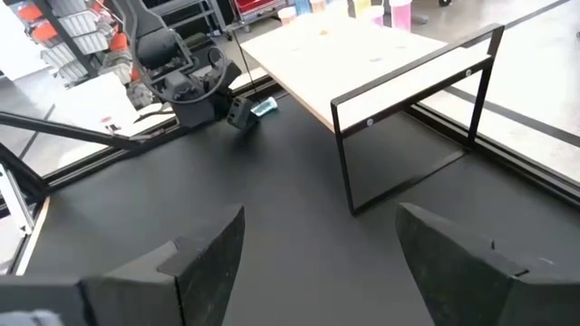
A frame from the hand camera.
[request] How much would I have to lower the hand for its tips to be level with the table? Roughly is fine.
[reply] I'd estimate 235 millimeters.
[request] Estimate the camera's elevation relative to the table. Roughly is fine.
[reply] It's 321 millimeters up.
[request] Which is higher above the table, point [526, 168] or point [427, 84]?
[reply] It's point [427, 84].
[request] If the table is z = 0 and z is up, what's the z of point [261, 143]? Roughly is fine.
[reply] Its height is 0 millimeters.
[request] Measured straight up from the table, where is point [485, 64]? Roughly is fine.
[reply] Its height is 139 millimeters.
